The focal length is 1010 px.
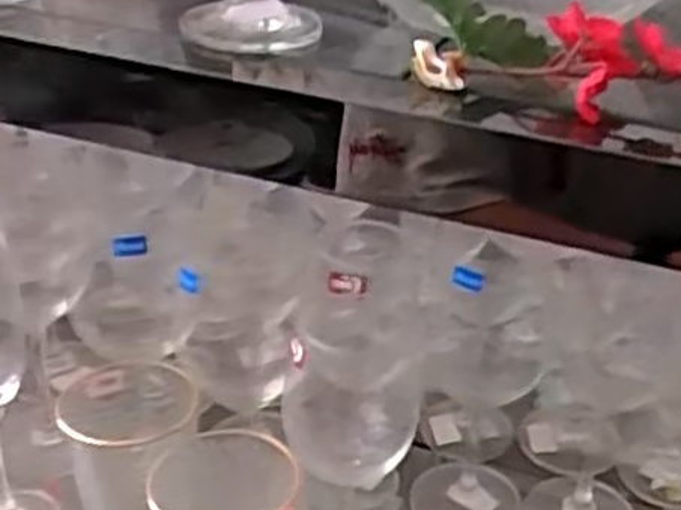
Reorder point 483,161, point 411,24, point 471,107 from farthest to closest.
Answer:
point 483,161 > point 411,24 > point 471,107

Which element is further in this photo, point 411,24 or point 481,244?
point 481,244

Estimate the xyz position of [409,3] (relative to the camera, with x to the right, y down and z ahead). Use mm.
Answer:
(38, -139, 557)

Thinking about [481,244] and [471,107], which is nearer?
[471,107]

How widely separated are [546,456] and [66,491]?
0.35 m

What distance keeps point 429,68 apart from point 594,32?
0.08 m

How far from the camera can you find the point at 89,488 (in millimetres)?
624

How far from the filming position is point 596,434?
76.9 cm

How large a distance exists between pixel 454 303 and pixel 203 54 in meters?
0.33

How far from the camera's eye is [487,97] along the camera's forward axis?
0.47 metres

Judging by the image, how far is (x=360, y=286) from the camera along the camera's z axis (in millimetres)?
615

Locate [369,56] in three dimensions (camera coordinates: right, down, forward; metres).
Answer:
(0.016, -0.110, 0.562)

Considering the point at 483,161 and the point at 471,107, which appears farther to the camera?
the point at 483,161

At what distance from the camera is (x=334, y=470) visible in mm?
599

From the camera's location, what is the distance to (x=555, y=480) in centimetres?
73.4

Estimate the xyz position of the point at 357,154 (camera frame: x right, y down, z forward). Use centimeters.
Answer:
(1.3, -7.4, 74.6)

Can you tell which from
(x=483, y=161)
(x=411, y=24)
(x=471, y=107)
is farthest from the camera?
(x=483, y=161)

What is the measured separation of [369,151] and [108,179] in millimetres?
278

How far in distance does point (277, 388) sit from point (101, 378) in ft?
0.36

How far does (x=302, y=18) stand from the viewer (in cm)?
53.2

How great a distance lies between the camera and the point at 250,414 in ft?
2.08

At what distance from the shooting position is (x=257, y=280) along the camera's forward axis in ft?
2.29

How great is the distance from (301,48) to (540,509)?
390 mm
